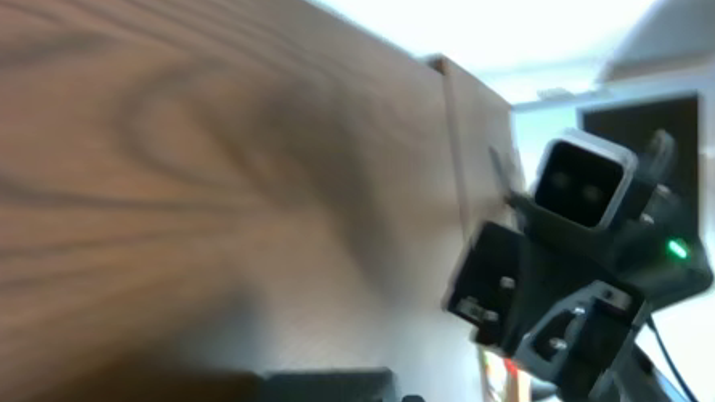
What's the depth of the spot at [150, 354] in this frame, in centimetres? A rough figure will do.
23 cm
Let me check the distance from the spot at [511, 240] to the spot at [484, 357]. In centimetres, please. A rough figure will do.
81 cm
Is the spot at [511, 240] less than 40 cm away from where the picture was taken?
Yes
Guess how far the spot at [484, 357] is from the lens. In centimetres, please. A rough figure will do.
103 cm
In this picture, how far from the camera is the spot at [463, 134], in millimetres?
1123 mm
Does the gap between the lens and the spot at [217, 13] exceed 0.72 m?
No
